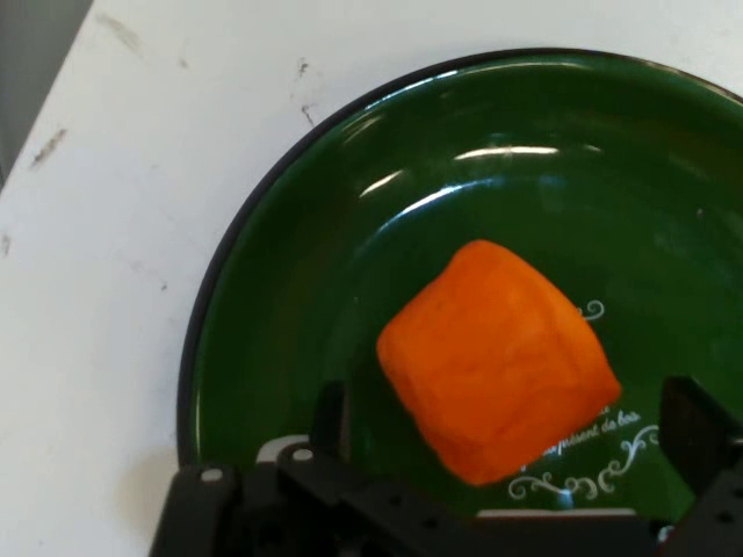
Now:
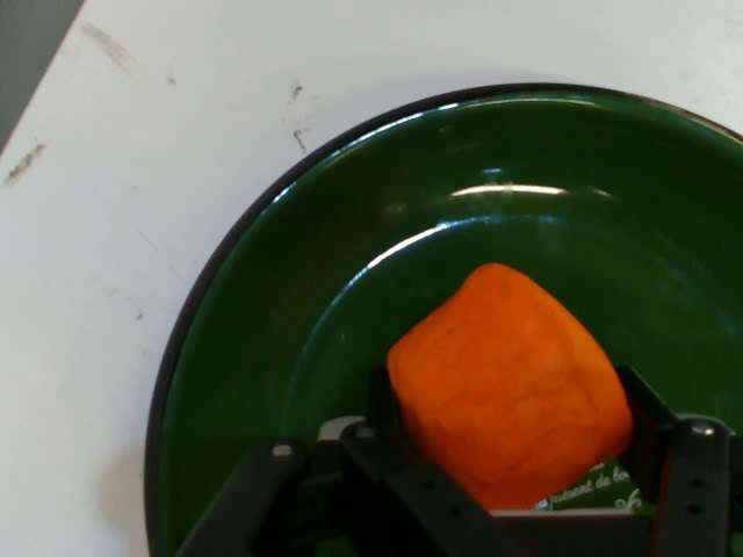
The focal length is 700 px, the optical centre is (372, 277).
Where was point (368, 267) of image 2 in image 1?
[376, 233]
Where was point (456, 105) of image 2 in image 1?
[455, 72]
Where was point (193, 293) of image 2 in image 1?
[212, 260]
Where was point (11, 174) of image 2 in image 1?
[36, 158]
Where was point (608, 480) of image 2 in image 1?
[614, 424]
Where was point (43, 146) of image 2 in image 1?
[66, 131]
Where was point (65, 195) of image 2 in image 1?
[88, 177]
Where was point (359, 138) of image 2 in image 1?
[363, 108]
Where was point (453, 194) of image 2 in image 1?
[456, 158]
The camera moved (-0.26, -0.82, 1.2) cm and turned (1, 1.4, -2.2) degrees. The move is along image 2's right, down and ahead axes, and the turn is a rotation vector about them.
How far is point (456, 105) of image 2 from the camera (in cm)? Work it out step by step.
Same point in image 1: (455, 72)
Lens distortion: small
Without the rotation = (455, 72) rotated by (-1, -1.4, 2.2) degrees = (445, 89)
Disparity in y = 89 − 105 = -16 px
Pixels from centre = 89 − 277 = -188 px
Depth = (focal length × move down − pixels from centre × move ahead) ÷ disparity = (700 × (-0.82) − (-188) × 1.2) ÷ (-16) = (-574 − (-225.6)) ÷ (-16) = -348.4 ÷ (-16) = 21.8 cm
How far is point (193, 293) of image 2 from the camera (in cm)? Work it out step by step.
Same point in image 1: (212, 260)
Lens distortion: small
Without the rotation = (212, 260) rotated by (-1, -1.4, 2.2) degrees = (195, 266)
Disparity in y = 266 − 293 = -27 px
Pixels from centre = 266 − 277 = -11 px
Depth = (focal length × move down − pixels from centre × move ahead) ÷ disparity = (700 × (-0.82) − (-11) × 1.2) ÷ (-27) = (-574 − (-13.2)) ÷ (-27) = -560.8 ÷ (-27) = 20.8 cm
